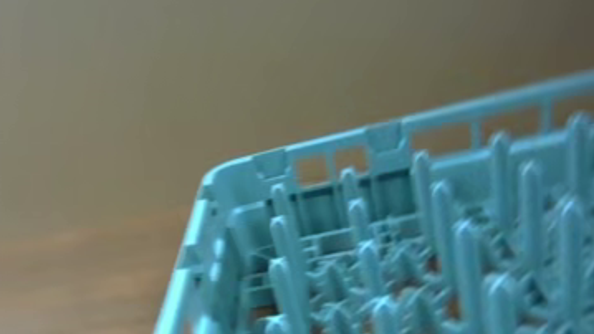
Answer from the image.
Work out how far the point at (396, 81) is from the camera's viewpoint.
About 60.6 centimetres from the camera.

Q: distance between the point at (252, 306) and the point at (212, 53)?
I get 29.8 centimetres.

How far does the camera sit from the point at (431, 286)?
Maybe 39.0 centimetres.

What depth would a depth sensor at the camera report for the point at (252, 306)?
It's 41.8 centimetres away.

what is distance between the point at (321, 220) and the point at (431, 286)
approx 11.9 centimetres

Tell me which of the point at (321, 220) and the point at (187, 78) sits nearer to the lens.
The point at (321, 220), it seems.

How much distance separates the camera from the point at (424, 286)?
Somewhere near 35.8 centimetres.

